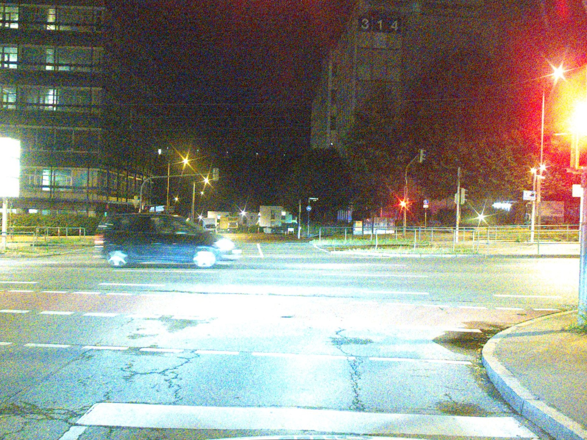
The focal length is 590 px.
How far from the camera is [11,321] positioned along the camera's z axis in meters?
8.60

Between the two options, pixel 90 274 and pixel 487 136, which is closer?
pixel 90 274

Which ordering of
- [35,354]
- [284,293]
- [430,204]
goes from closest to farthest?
[35,354] < [284,293] < [430,204]

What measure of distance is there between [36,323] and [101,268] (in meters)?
9.67

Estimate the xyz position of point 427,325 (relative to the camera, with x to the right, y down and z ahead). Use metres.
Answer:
(2.07, 1.55, 9.13)

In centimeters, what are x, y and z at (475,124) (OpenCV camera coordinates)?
(1634, -813, 5311)

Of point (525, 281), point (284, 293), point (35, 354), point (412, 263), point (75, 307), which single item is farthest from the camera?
point (412, 263)

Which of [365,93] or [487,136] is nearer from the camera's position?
[487,136]

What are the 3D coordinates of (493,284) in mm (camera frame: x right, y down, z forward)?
(5097, 1567, 15111)

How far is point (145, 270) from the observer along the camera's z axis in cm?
1755

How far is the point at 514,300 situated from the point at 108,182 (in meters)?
53.0

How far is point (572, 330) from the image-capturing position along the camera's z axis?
8.69 metres

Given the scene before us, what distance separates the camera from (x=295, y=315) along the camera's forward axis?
9770 millimetres

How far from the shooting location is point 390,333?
847 centimetres

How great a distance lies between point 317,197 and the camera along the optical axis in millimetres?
58304

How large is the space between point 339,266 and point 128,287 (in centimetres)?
824

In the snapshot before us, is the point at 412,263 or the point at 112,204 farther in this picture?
the point at 112,204

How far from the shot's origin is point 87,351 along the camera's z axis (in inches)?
268

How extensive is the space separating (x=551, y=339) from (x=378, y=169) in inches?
1770

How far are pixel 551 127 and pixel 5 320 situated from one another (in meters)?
48.8

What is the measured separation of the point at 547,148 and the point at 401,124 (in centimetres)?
1245

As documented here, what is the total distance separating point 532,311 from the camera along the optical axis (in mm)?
10906

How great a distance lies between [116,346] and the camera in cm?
718
